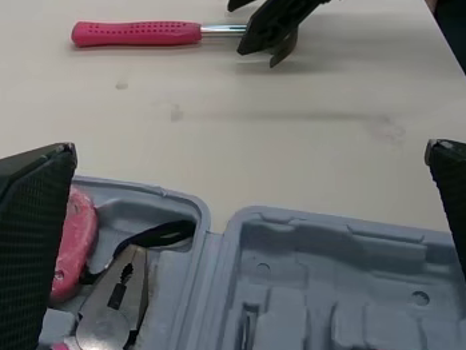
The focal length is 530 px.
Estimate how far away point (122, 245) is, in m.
0.258
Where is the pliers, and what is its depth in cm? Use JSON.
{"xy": [114, 307], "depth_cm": 22.8}
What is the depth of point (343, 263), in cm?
25.2
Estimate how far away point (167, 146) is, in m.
0.335
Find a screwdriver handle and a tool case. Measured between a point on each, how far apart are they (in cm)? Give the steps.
Screwdriver handle: at (158, 32), depth ≈ 42.4 cm
Tool case: at (334, 290), depth ≈ 24.2 cm
Offset in the image plane ≈ 17.8 cm
Depth offset = 42.4 - 24.2 = 18.2 cm
Total distance = √(offset in the image plane² + depth offset²) = √(17.8² + 18.2²) = 25.5 cm
